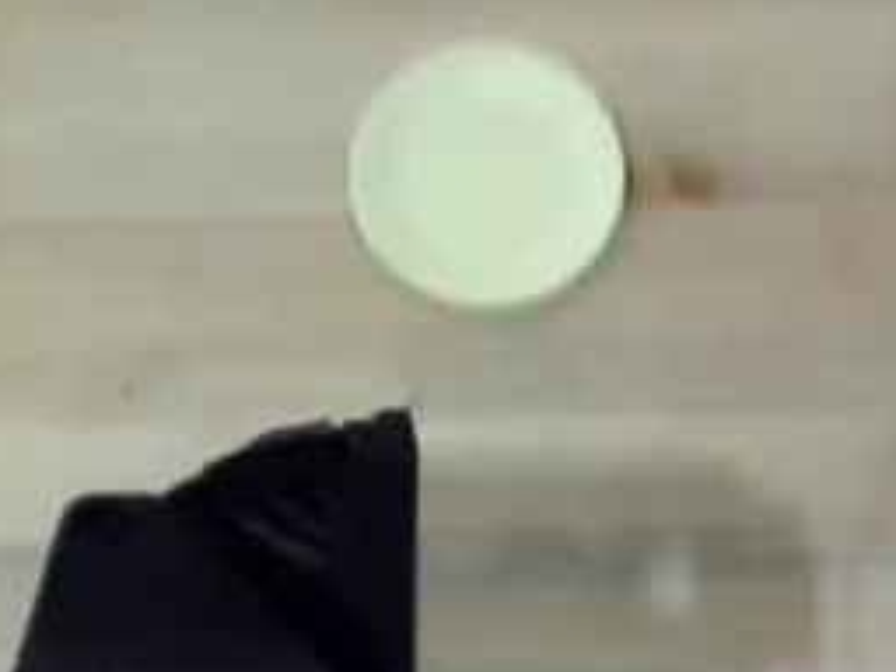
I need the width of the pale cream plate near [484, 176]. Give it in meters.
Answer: I'd put it at 0.121 m.
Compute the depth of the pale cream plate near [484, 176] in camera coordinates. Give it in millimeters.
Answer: It's 541 mm away.
